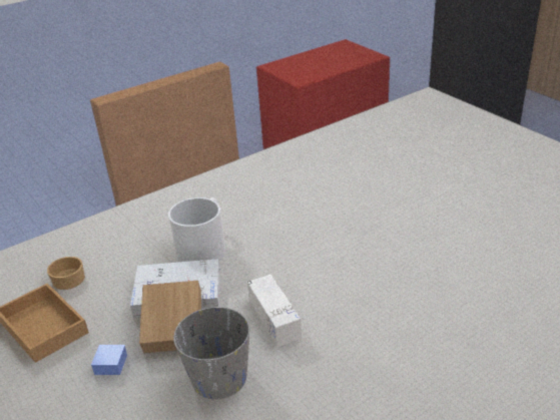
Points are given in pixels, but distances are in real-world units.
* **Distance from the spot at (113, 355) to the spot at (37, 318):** 0.185 m
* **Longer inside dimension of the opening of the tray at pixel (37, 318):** 0.120 m
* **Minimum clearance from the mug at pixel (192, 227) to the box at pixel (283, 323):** 0.123 m
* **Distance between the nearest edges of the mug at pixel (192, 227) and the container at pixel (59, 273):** 0.158 m
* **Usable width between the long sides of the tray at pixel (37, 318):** 0.082 m
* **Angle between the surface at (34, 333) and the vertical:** 90°
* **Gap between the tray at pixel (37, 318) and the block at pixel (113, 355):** 0.058 m
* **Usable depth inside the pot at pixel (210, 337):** 0.086 m
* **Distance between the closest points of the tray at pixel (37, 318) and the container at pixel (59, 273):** 0.016 m
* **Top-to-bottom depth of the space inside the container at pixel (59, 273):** 0.024 m
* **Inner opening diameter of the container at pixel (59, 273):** 0.054 m
